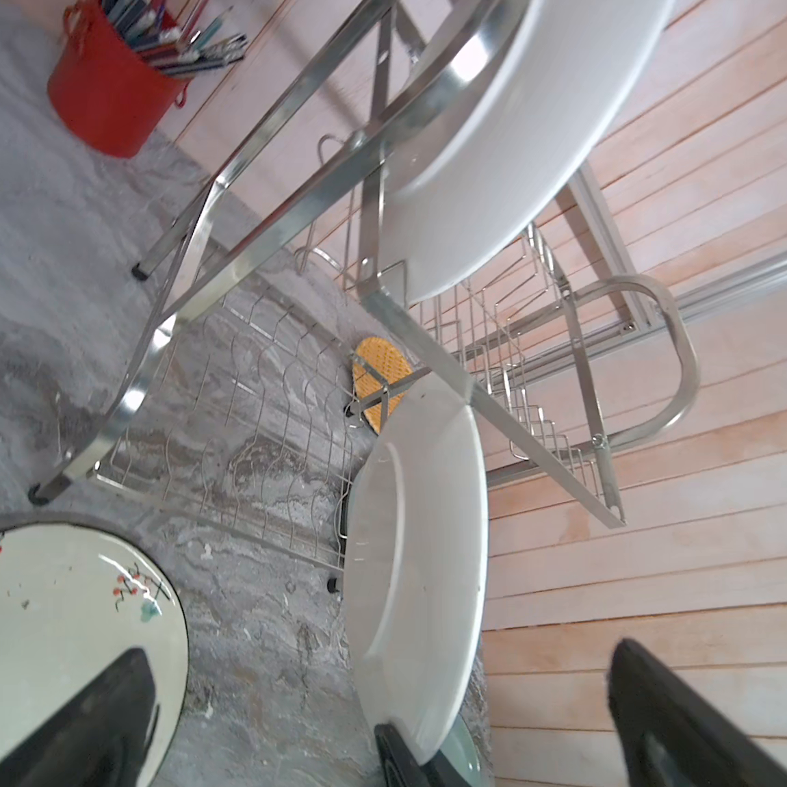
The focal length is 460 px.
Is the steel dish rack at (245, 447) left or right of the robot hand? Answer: Left
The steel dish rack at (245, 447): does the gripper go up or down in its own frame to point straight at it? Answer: Down
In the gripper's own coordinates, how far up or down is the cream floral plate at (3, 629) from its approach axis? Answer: Down by 16.8 cm
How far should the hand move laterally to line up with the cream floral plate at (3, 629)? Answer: Left by 24.3 cm
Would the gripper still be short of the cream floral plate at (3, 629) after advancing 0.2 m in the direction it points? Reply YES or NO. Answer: NO
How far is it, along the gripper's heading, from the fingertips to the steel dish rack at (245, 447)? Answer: 37.7 cm
